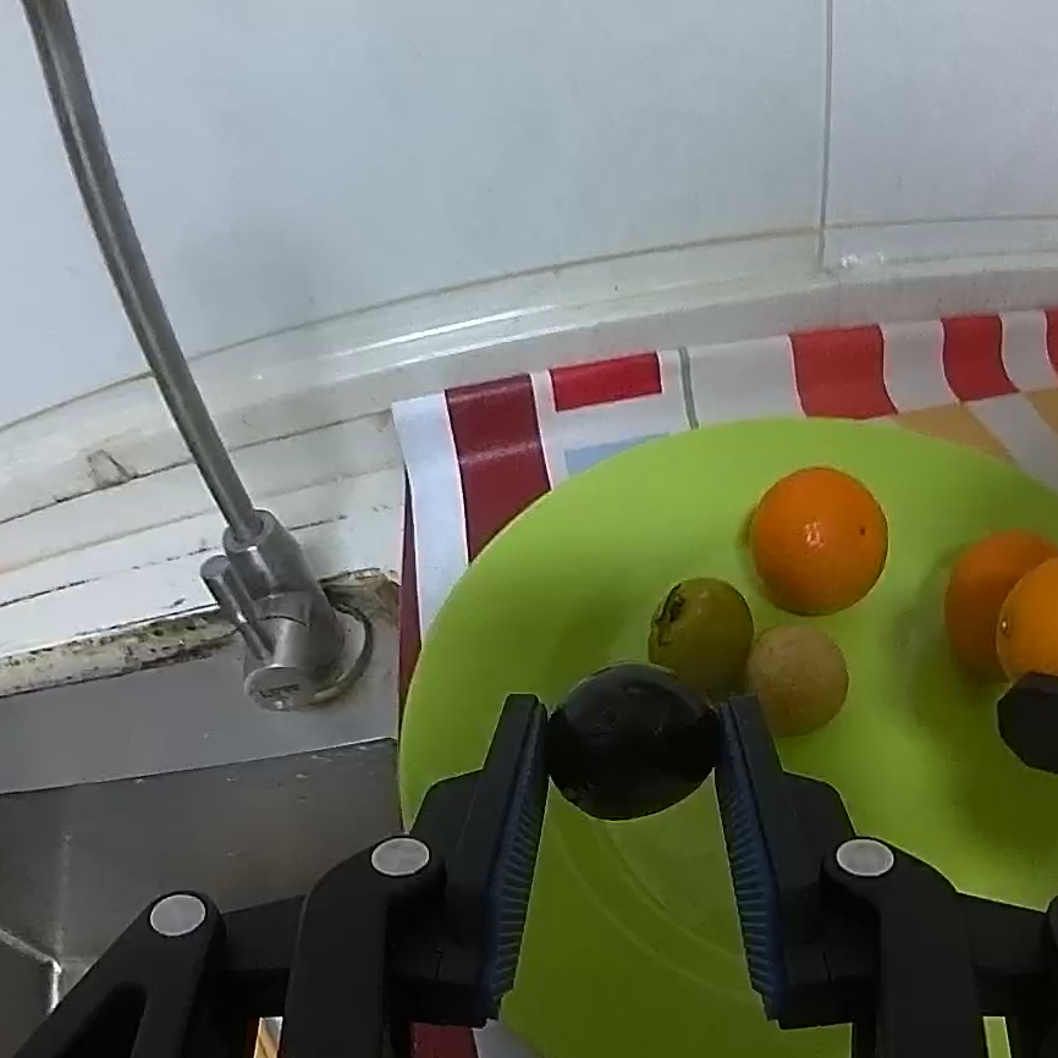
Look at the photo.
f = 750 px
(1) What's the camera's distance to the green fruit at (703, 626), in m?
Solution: About 0.183m.
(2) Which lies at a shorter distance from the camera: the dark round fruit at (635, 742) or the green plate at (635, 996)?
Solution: The dark round fruit, it seems.
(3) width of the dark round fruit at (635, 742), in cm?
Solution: 2.4cm, roughly.
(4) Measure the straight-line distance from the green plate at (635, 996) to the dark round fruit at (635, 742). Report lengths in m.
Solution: It comes to 0.068m.
